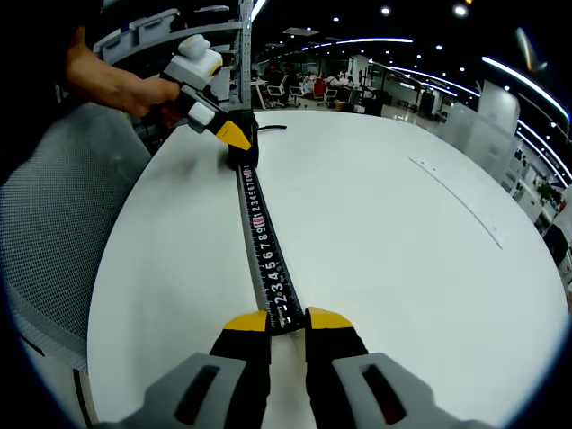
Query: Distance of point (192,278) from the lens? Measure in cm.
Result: approximately 14.7 cm
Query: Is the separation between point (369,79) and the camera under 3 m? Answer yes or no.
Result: no
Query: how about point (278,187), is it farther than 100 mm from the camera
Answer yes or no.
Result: yes
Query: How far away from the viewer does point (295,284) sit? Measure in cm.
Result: approximately 14.9 cm
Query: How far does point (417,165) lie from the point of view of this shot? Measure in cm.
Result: approximately 35.3 cm
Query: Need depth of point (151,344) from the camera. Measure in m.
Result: approximately 0.096 m
